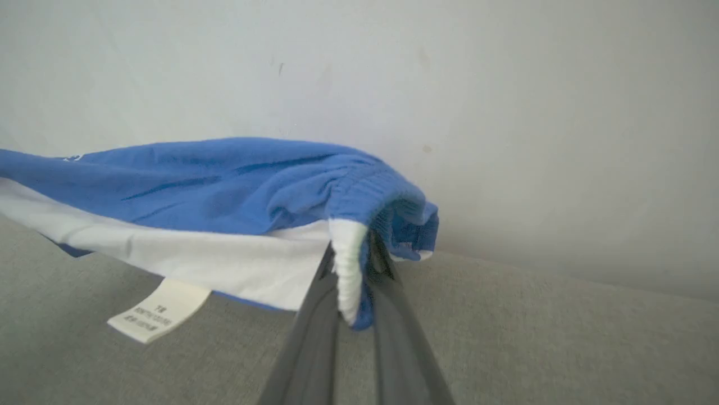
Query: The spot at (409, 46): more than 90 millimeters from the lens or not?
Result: Yes.
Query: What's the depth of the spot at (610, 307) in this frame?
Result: Estimated at 192 millimeters.
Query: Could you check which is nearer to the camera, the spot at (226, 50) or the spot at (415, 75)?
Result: It's the spot at (415, 75).
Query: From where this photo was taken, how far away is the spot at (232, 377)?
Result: The spot at (232, 377) sits about 176 millimeters away.
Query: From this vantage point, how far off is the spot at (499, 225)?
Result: I'd say 313 millimeters.
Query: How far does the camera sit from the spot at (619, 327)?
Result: I'd say 180 millimeters.
